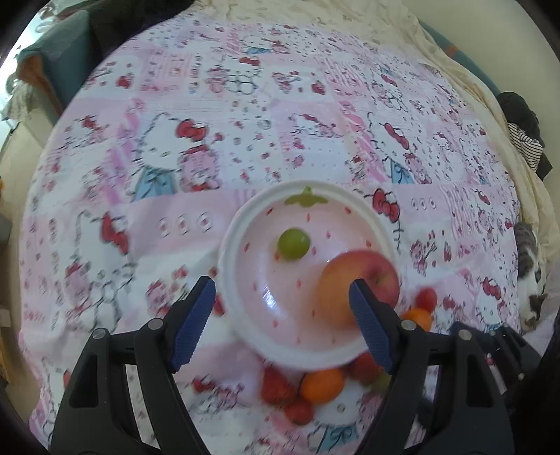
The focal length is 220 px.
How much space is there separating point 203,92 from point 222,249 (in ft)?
0.780

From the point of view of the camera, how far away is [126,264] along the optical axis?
0.586 ft

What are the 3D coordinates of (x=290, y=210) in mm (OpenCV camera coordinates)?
(10, -15, 237)

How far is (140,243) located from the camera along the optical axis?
185 millimetres

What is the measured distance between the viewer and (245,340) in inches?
6.52

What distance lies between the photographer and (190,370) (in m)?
0.148

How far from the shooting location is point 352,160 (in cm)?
26.9

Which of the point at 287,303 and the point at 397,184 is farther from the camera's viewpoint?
the point at 397,184

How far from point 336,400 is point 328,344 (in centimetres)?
6.9

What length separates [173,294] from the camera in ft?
0.593

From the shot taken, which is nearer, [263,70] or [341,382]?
[341,382]

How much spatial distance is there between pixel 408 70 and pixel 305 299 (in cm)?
76.2

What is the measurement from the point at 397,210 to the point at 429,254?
0.088m

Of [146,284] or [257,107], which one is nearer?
[146,284]

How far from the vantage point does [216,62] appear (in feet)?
0.962

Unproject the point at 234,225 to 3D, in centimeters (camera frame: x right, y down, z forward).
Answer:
(-4.4, 0.0, 19.9)

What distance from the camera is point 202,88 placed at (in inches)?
10.36
